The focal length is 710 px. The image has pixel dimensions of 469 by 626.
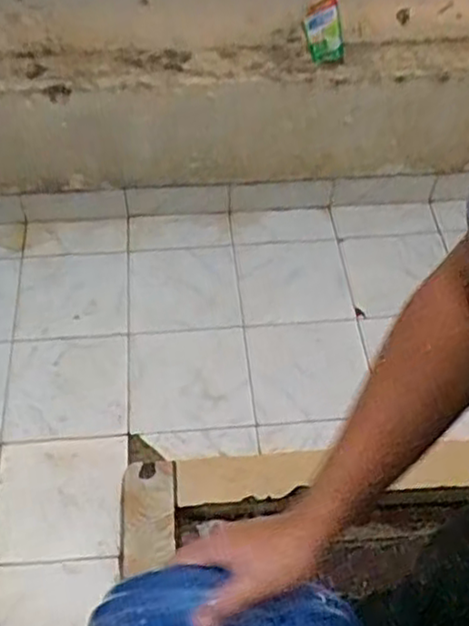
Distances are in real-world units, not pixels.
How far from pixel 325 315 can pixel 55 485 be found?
76.3 cm

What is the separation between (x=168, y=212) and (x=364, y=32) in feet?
2.10

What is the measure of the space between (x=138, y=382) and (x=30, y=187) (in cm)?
57.4

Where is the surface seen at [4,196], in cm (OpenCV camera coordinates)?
(-57.8, -29.1, 179.0)

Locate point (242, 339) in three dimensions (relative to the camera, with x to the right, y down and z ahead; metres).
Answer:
(0.018, 0.065, 1.703)

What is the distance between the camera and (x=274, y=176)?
185.2 cm

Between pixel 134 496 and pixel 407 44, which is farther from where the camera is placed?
pixel 407 44

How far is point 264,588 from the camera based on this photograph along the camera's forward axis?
0.55m

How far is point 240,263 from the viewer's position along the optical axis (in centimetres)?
182.6

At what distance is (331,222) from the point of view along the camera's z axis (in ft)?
6.32

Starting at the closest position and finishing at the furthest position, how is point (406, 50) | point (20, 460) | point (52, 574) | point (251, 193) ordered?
point (52, 574)
point (20, 460)
point (406, 50)
point (251, 193)

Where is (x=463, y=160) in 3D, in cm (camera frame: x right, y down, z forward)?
(57.1, -37.9, 182.9)

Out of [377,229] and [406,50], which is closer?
[406,50]

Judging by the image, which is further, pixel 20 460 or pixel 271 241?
pixel 271 241

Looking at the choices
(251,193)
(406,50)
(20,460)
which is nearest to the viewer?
(20,460)

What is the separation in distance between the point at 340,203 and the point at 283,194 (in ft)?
0.52

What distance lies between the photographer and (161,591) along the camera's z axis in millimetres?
578

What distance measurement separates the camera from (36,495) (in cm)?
146.3

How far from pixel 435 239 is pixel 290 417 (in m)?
0.69

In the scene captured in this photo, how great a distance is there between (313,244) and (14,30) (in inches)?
34.54

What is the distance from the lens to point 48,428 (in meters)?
1.56

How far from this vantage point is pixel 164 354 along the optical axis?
1701mm

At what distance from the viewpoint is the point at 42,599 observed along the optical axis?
1318 mm
